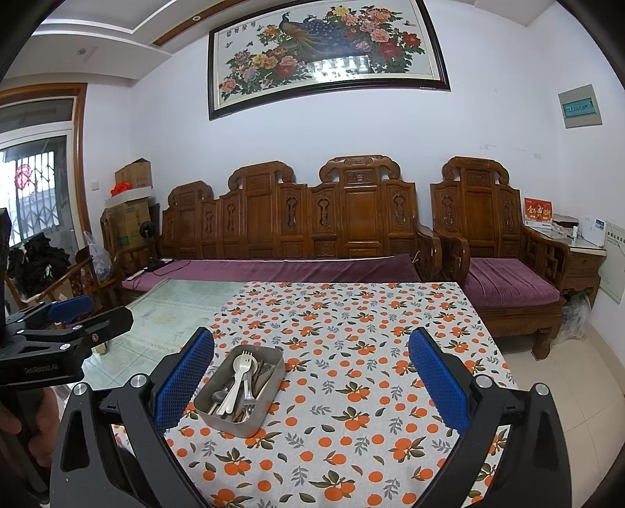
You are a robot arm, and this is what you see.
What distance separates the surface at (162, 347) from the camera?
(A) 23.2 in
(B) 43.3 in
A
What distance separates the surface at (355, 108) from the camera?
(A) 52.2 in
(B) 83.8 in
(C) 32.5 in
A
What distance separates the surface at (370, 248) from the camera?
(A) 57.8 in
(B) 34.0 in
A
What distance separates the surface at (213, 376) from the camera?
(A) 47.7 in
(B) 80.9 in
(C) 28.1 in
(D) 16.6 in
D
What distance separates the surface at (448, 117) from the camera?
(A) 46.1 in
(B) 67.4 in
A
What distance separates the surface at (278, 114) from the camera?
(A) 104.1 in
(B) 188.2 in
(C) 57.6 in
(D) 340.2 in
C
